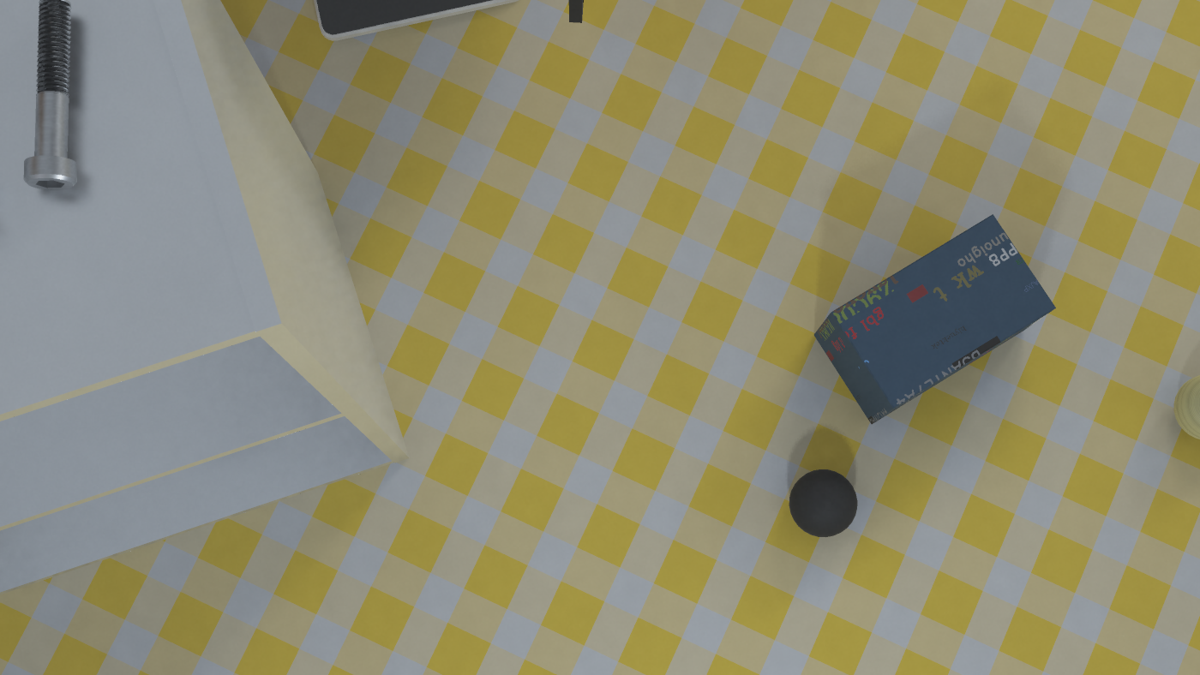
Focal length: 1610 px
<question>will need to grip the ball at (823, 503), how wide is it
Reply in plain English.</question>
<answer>I'd put it at 4.1 centimeters.</answer>
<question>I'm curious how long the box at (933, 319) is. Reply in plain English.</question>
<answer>I'd put the box at (933, 319) at 13.4 centimeters.</answer>
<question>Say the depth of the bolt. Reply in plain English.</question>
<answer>I'd estimate 59.9 centimeters.</answer>
